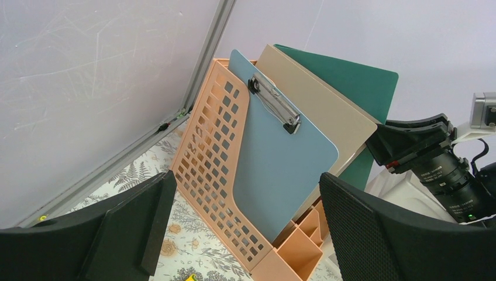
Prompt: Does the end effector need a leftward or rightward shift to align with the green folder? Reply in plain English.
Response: To line up with the green folder, the gripper must shift right.

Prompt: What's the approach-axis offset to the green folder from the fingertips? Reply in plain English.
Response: Moving straight along its axis, the tool tip reaches the level of the green folder after 24.8 centimeters.

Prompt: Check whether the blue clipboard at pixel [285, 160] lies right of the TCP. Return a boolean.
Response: True

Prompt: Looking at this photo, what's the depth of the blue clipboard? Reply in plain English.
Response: From where the picture was taken, the blue clipboard is about 33.5 centimeters away.

